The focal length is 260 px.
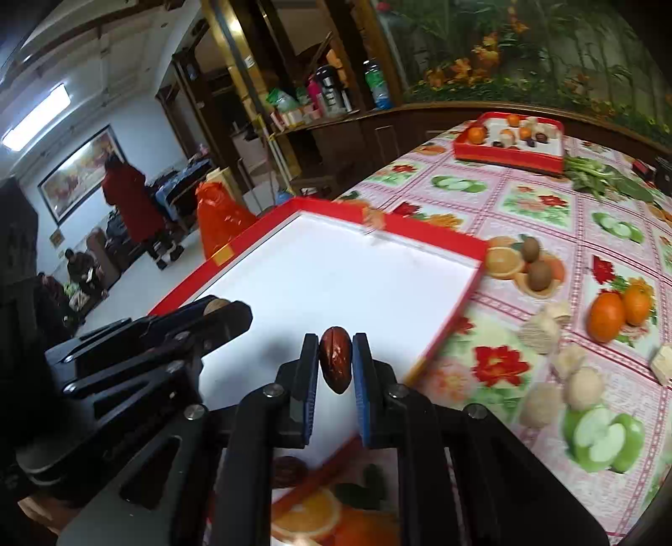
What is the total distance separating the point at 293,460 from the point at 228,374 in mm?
94

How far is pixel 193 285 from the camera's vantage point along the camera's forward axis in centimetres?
28.3

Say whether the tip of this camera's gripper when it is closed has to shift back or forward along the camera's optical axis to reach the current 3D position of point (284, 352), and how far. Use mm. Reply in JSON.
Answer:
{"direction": "forward", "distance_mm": 61}

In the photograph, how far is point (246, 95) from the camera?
1.752m

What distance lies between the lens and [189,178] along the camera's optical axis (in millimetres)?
2993

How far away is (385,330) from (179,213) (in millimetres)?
3740

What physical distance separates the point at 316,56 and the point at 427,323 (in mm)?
2137

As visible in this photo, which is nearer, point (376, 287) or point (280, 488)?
point (280, 488)

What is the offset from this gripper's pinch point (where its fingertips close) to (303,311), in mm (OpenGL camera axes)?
(-27, 8, -90)

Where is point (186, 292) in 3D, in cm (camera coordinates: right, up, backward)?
(-17.7, -1.8, -27.8)

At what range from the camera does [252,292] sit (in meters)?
0.260

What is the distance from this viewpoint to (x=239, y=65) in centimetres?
151.6

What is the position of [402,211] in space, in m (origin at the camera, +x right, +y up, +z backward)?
(0.086, 0.081, -0.304)

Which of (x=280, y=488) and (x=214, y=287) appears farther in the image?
(x=214, y=287)

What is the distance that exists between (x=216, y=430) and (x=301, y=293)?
0.578 feet

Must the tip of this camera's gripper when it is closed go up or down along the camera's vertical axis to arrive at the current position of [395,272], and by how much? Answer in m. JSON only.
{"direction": "up", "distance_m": 0.041}

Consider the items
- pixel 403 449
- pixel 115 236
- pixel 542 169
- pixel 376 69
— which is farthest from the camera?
pixel 115 236

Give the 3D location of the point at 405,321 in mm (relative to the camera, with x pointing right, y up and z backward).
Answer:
(52, -32, -181)

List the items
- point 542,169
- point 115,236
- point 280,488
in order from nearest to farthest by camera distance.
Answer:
point 280,488, point 542,169, point 115,236

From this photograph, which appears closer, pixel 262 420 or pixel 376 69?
pixel 262 420

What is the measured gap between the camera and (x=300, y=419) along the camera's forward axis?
2.73 inches

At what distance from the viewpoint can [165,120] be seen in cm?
339.2

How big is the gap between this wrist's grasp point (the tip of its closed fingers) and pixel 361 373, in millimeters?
41

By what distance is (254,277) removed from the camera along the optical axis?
0.279 metres

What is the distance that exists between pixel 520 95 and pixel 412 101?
0.612 m

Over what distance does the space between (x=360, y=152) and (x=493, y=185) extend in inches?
50.55

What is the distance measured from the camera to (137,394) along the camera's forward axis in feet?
0.192
